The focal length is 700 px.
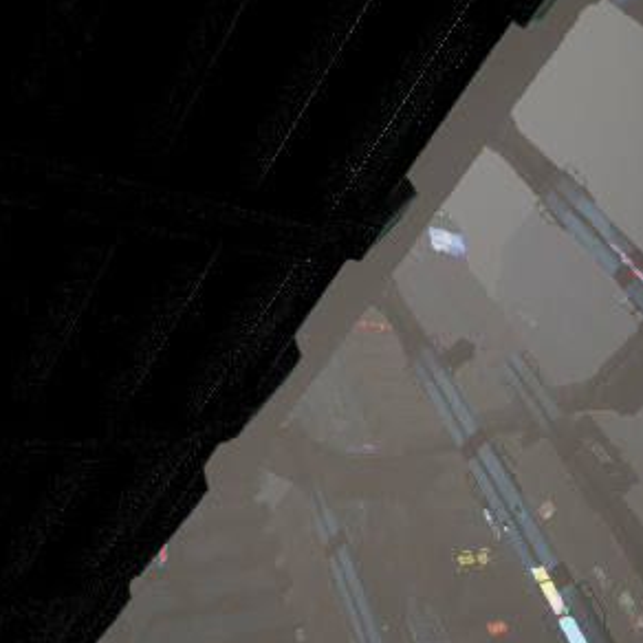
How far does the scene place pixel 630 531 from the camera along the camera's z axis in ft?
160

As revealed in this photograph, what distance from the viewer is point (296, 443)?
62.0 m

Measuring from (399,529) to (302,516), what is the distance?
488 inches

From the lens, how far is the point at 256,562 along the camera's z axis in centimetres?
6429

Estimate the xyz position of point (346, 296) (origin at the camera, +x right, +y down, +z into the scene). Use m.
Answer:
(2.04, -2.13, 53.05)

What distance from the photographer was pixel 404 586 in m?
68.1

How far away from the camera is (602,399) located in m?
53.3

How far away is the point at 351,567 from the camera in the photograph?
181 ft

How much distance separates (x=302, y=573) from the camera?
261 feet

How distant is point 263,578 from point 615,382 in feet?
105

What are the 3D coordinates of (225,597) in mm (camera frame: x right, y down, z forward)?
(-6969, 20487, 59771)

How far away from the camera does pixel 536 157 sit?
4436 cm

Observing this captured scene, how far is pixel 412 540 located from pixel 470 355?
27.4 m

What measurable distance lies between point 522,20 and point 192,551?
61.4m

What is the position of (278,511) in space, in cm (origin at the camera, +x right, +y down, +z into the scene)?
(-432, 2034, 8432)

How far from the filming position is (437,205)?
49273 millimetres
